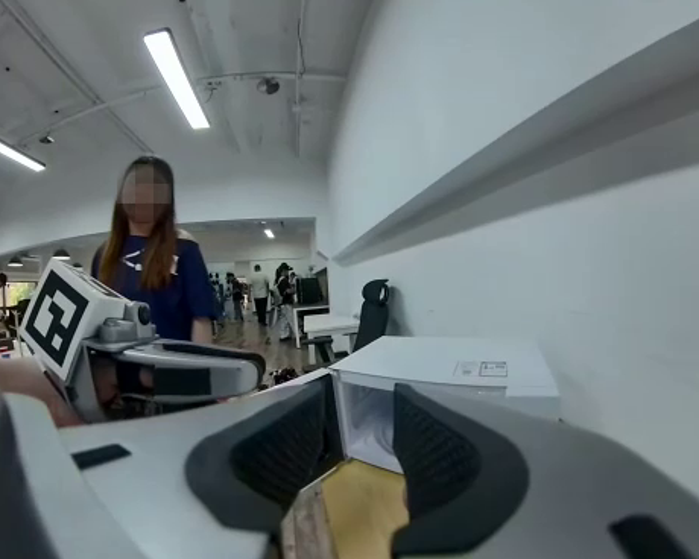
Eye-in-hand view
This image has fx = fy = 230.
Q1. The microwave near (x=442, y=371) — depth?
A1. 0.40 meters

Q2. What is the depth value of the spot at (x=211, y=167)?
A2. 3.04 meters

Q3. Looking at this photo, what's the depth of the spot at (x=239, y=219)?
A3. 3.14 meters

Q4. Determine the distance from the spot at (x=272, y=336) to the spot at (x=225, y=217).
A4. 2.62 meters

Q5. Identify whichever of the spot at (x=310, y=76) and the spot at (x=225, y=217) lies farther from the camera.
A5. The spot at (x=225, y=217)

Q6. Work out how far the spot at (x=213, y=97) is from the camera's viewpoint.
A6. 1.97 meters

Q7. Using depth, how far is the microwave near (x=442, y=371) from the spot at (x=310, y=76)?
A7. 2.56 meters

